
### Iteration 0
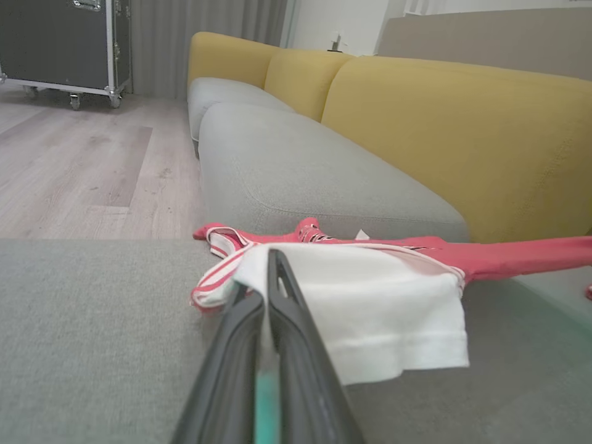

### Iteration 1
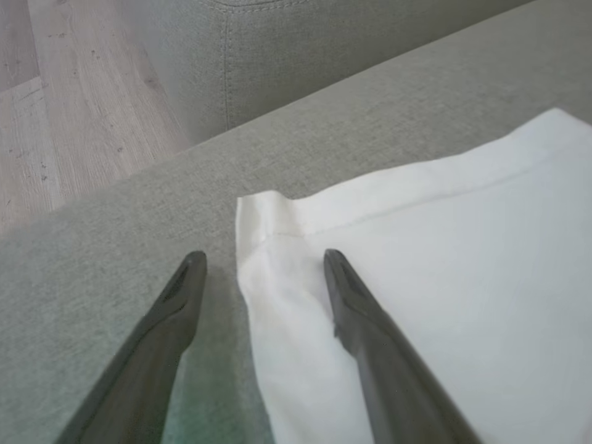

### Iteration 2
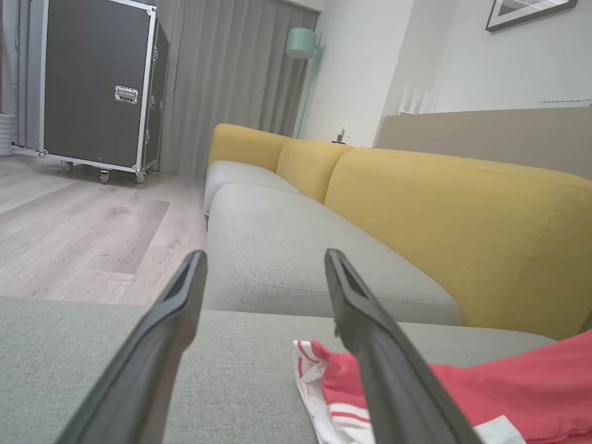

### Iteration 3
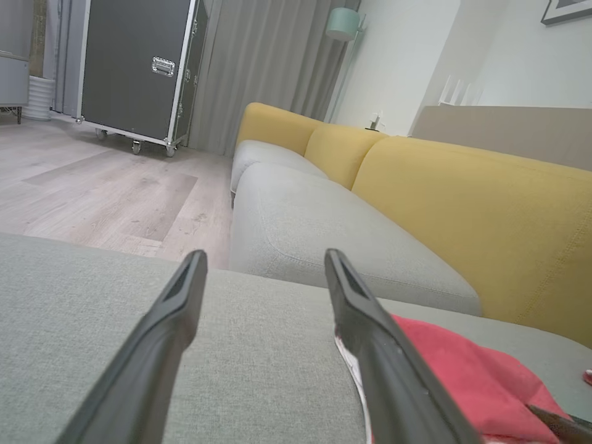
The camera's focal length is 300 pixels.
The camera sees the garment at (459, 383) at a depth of 25.4 cm.
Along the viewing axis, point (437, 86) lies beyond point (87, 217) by 69.3 cm.
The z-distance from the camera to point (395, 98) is 216.7 cm.
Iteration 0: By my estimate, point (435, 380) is 22.8 cm from the camera.
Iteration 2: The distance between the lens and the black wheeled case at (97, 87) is 203.7 cm.
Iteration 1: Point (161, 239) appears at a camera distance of 11.9 cm.
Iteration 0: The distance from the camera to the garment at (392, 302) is 13.3 cm.
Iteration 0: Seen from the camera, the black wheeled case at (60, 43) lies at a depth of 178.4 cm.
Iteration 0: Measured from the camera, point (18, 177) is 104.2 cm away.
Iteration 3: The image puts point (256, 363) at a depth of 24.5 cm.
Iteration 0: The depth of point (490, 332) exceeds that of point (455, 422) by 9.3 cm.
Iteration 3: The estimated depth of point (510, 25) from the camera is 171.7 cm.
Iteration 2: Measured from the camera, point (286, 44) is 310.8 cm away.
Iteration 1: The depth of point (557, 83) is 15.7 cm.
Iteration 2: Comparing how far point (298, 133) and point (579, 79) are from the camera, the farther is point (298, 133).
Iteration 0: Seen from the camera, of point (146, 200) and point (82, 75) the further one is point (82, 75).
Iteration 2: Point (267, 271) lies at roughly 60.4 cm from the camera.
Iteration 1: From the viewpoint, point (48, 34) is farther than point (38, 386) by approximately 66.4 cm.
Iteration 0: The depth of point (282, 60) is 217.8 cm.
